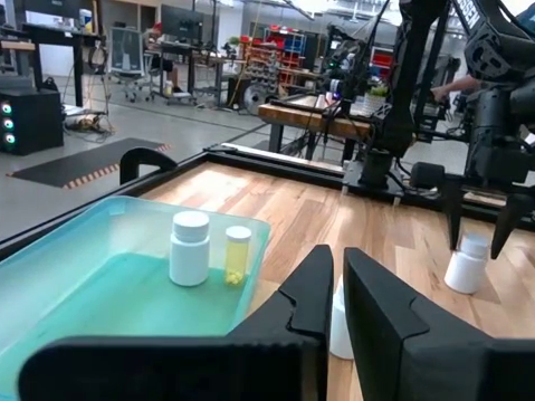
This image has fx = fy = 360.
is the white-capped bottle seen at x=189, y=239 more than 2 cm across Answer: yes
How do I get the small yellowish bottle seen at x=239, y=234 to the location of the white-capped bottle seen at x=189, y=239? Answer in camera directions: left/right, up/down, forward/back. (in centimeters) Count right and up and forward as positive. Answer: [-4.8, -0.4, -1.6]
